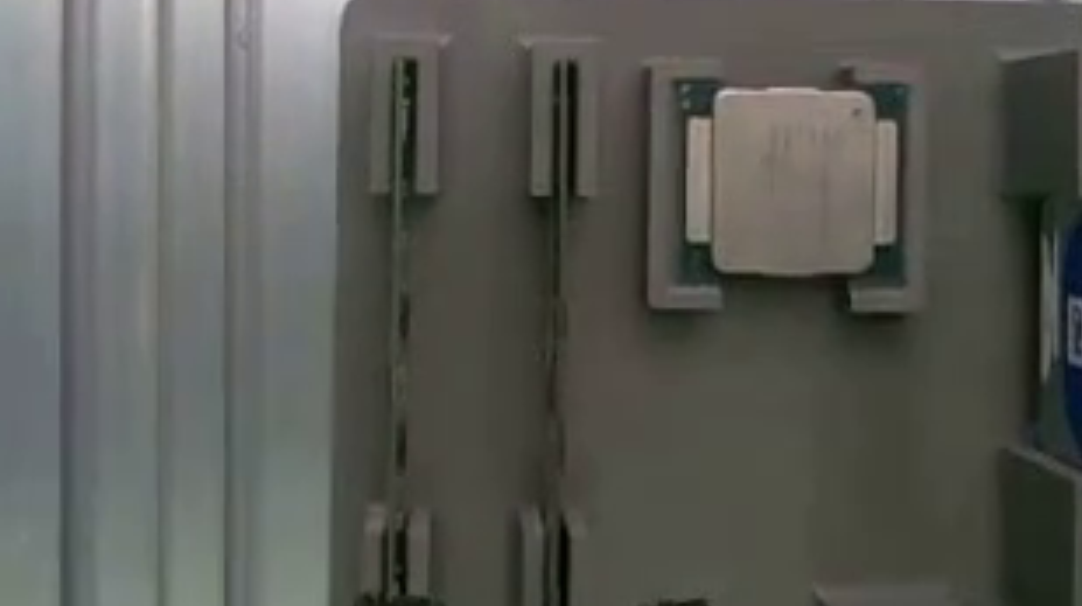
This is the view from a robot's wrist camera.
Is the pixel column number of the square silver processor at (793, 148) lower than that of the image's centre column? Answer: no
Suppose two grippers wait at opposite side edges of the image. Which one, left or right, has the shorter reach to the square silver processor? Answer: right
